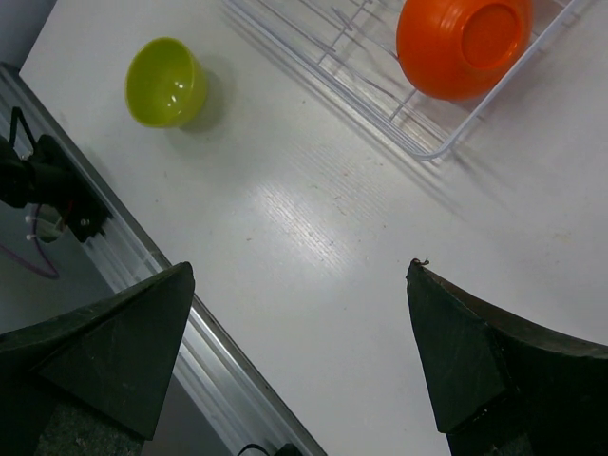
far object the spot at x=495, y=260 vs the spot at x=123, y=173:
The spot at x=123, y=173
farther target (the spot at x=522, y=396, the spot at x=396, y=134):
The spot at x=396, y=134
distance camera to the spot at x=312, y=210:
44 cm
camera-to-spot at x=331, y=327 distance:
42 cm
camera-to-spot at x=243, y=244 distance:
47 cm
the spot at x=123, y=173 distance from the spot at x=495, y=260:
51 cm
